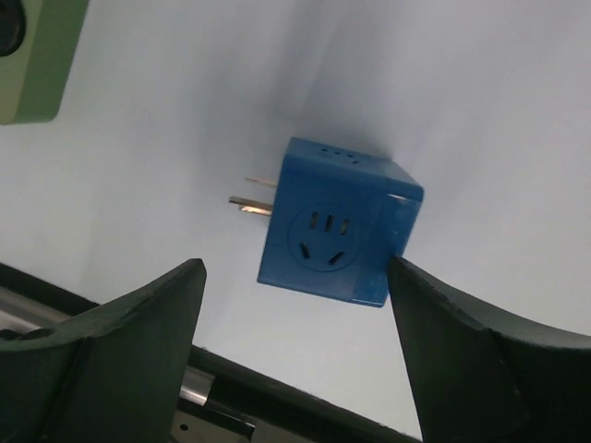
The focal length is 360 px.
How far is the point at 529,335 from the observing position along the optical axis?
69 millimetres

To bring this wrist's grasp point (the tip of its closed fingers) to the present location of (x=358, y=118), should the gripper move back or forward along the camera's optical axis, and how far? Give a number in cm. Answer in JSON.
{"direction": "forward", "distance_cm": 3.4}

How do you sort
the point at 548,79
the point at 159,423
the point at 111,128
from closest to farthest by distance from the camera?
the point at 159,423, the point at 548,79, the point at 111,128

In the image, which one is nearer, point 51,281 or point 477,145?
point 477,145

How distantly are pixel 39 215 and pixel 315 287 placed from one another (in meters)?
0.173

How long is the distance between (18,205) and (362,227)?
0.202 meters

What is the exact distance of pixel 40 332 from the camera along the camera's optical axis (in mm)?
76

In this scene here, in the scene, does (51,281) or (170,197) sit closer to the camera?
(170,197)

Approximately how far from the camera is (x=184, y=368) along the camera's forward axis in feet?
0.407

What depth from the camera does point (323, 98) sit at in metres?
0.181

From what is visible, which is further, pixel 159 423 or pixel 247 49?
pixel 247 49

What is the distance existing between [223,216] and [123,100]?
3.12 inches

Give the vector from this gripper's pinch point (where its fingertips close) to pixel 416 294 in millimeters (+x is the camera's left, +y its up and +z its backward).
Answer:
(-39, -7, 36)

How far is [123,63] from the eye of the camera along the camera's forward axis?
18.3cm

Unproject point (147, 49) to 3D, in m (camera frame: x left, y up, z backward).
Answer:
(0.075, 0.082, -0.180)

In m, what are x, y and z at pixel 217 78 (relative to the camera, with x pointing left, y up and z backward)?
(0.041, 0.068, -0.182)

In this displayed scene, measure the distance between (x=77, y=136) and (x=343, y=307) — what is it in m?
0.179

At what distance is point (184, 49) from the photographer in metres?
0.179

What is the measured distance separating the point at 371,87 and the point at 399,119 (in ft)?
0.070

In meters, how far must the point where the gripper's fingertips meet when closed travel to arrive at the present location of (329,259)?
0.015

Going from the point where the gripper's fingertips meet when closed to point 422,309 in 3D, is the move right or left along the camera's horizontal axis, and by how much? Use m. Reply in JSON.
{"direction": "right", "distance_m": 0.039}

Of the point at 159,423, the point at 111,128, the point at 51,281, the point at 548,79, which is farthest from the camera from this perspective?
the point at 51,281

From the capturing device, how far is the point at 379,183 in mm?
142

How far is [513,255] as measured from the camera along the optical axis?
0.666 ft

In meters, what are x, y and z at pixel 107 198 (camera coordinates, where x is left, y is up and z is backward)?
(0.109, 0.009, -0.206)

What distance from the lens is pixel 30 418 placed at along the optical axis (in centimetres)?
5.7

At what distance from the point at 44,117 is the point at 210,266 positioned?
11.7cm
